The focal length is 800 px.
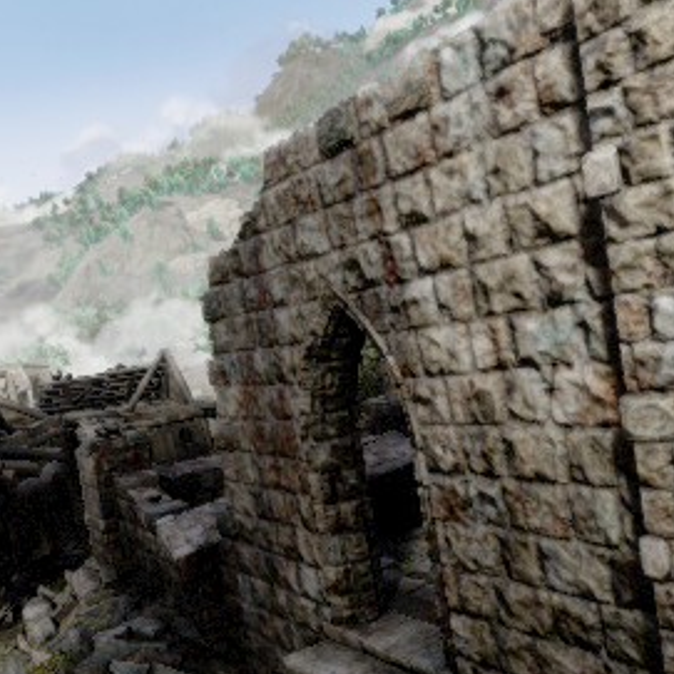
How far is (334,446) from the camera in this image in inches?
382

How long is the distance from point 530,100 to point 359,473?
16.5ft

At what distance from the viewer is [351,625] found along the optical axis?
9.71 m

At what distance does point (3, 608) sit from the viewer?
55.6 feet

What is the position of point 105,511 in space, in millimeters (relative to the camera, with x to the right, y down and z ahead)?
(-5057, 3806, 16443)

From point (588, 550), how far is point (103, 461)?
1217 centimetres

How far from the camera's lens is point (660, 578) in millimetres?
5695

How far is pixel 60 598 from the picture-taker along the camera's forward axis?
16880 millimetres

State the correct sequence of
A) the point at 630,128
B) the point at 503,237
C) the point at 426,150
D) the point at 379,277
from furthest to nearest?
the point at 379,277
the point at 426,150
the point at 503,237
the point at 630,128

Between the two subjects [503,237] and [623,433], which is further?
[503,237]

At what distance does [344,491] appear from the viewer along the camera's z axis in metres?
9.72

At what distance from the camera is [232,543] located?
11.9 m

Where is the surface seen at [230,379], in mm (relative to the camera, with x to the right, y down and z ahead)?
(-1576, 635, 11172)

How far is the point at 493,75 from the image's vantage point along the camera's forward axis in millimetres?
6772

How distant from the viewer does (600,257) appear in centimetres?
621

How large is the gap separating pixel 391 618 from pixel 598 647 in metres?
3.58

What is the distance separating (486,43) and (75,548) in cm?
1932

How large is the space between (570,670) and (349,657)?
3.10m

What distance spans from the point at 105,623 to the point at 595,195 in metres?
12.9

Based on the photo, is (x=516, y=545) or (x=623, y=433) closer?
(x=623, y=433)

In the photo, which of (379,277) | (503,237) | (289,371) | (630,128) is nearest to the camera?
(630,128)

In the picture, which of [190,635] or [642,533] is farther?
[190,635]

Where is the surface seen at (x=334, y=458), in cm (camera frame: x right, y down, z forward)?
(-9, 152, 970)
